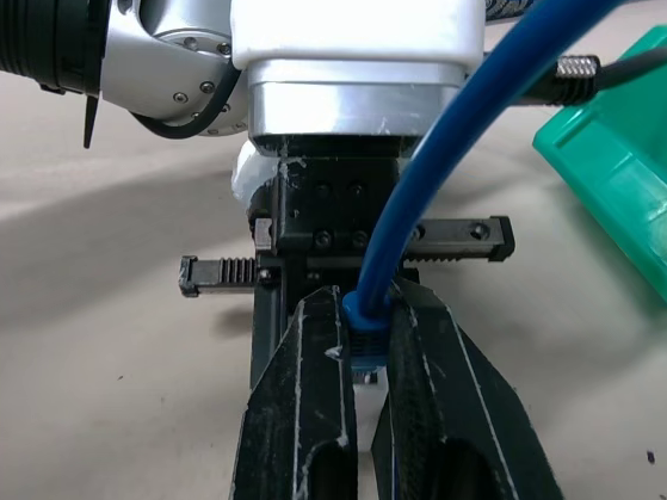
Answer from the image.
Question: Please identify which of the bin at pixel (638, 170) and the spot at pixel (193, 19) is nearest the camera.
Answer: the spot at pixel (193, 19)

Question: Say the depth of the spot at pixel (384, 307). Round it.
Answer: about 9 centimeters

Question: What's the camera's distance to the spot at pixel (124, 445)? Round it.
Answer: about 14 centimeters

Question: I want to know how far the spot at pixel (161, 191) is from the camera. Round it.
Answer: about 23 centimeters

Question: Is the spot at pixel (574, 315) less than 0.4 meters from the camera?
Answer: yes

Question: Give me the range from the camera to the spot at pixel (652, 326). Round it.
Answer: about 17 centimeters

